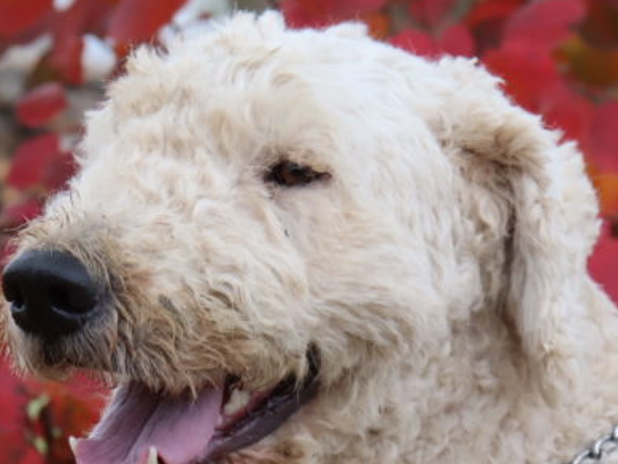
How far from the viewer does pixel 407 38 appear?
2491 mm

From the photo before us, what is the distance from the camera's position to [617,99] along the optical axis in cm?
273

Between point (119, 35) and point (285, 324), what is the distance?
0.84m

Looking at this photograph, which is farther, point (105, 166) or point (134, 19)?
point (134, 19)

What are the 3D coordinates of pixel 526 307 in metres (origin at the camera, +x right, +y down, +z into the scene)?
(0.29, 0.10, 1.87)

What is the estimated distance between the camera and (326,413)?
1838 mm

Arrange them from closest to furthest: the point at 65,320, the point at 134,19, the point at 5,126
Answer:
the point at 65,320 < the point at 134,19 < the point at 5,126

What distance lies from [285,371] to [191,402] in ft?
0.45

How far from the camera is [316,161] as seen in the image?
1.83 m

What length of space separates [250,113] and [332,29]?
294 millimetres

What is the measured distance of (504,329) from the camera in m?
1.96

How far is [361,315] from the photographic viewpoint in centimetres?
179

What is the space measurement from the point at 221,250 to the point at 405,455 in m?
0.41

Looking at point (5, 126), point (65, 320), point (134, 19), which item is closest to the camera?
point (65, 320)

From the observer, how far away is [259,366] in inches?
68.9

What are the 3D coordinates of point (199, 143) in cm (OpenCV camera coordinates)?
(-15, -12, 186)

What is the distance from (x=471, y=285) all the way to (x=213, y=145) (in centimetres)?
40

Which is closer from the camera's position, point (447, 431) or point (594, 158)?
point (447, 431)

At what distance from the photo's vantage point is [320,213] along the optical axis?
6.02 feet

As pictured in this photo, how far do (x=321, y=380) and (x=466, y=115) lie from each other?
428 millimetres

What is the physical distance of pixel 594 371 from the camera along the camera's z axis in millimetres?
1985

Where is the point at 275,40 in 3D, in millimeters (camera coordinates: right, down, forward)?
(-48, -270, 1951)

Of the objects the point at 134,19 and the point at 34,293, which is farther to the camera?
the point at 134,19
